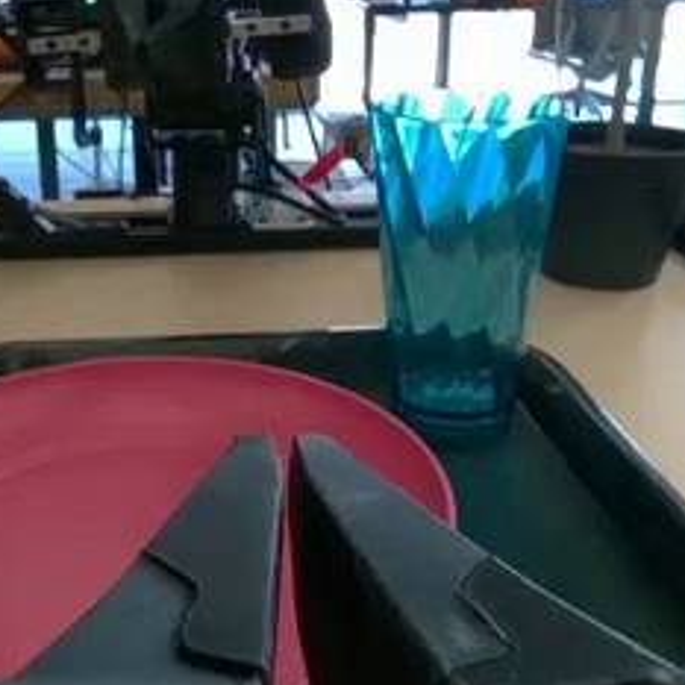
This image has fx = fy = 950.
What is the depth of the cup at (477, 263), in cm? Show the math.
Physical size ≈ 7.2 cm
Opposite edges: (383, 263), (539, 263)
Size in the image = 539 - 383 = 156 px
Distance = focal length × physical size / size in the image = 950 × 7.2 / 156 = 43.8 cm
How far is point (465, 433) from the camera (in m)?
0.477
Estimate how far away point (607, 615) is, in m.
0.351
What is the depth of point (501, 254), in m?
0.440
